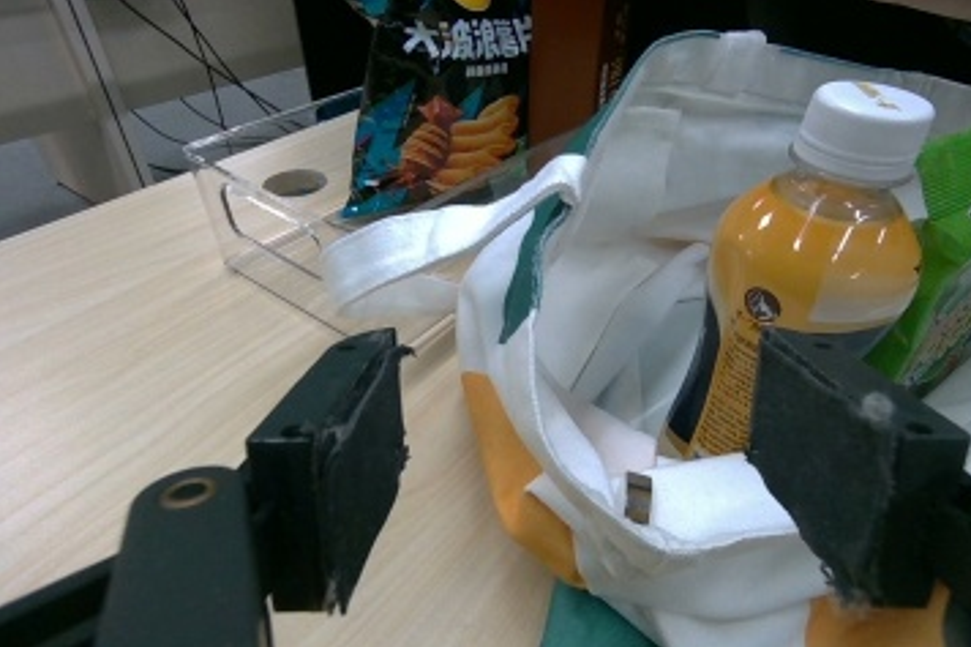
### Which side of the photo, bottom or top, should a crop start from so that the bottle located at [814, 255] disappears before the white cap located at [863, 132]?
bottom

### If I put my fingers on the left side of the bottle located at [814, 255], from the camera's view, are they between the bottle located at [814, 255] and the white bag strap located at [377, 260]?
yes

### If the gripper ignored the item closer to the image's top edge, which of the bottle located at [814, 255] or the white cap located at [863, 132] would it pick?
the bottle

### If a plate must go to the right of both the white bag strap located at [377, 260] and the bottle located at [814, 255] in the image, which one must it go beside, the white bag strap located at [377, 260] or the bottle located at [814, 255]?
the bottle

